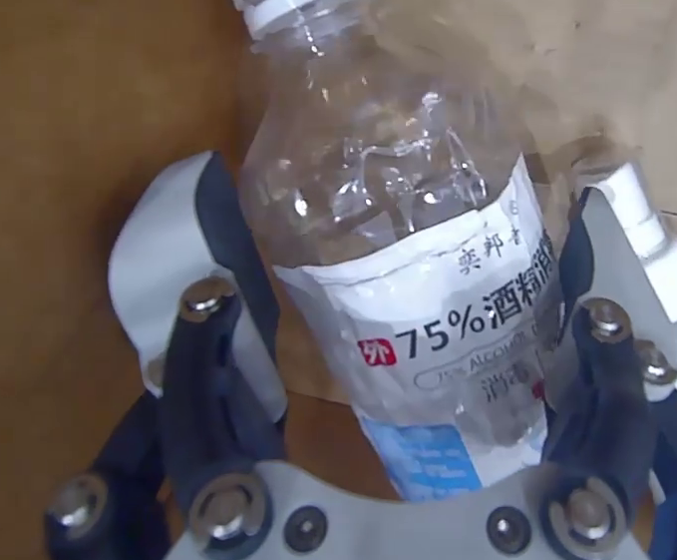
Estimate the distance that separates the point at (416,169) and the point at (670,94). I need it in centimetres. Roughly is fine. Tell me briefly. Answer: The point at (670,94) lies at a distance from the point at (416,169) of about 8 cm.
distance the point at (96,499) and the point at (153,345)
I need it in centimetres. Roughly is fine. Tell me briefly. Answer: As the crow flies, the point at (96,499) to the point at (153,345) is 3 cm.
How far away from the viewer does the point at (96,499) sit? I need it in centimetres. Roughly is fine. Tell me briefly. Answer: In camera coordinates, the point at (96,499) has a depth of 8 cm.
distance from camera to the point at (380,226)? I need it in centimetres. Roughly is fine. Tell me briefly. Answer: Looking through the camera, the point at (380,226) is about 10 cm away.
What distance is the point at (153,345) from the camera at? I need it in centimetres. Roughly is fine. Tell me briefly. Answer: The point at (153,345) appears at a camera distance of 10 cm.
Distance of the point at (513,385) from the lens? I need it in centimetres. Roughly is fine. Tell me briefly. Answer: The point at (513,385) sits 11 cm from the camera.
